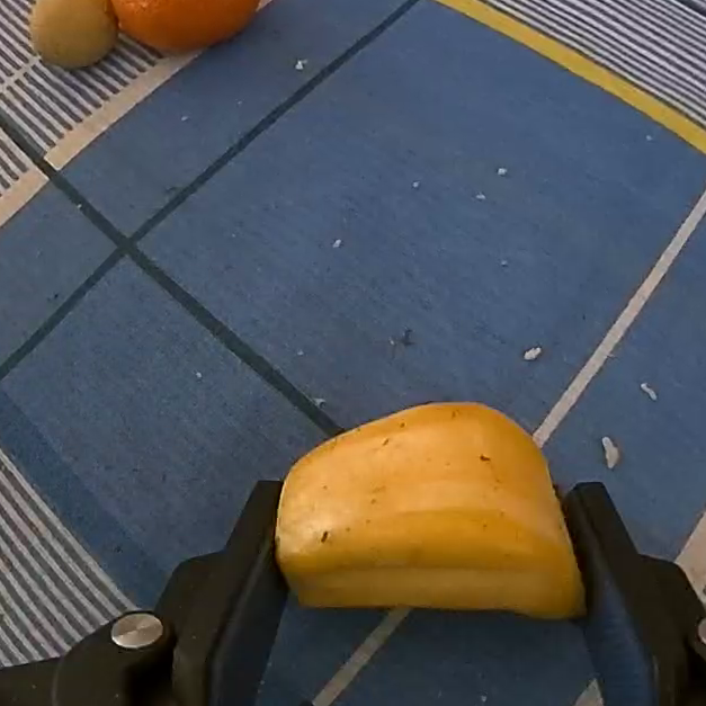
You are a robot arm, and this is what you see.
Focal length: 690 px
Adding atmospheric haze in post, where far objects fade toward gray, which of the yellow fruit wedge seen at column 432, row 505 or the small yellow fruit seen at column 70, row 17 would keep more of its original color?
the yellow fruit wedge

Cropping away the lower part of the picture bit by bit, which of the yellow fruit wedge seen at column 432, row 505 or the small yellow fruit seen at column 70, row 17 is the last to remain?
the small yellow fruit

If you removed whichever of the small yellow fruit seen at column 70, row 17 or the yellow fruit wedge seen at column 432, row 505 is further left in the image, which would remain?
the yellow fruit wedge

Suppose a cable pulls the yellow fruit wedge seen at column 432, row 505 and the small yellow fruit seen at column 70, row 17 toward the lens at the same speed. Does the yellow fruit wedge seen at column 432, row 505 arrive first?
yes

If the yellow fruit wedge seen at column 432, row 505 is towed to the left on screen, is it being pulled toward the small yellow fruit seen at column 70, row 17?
yes

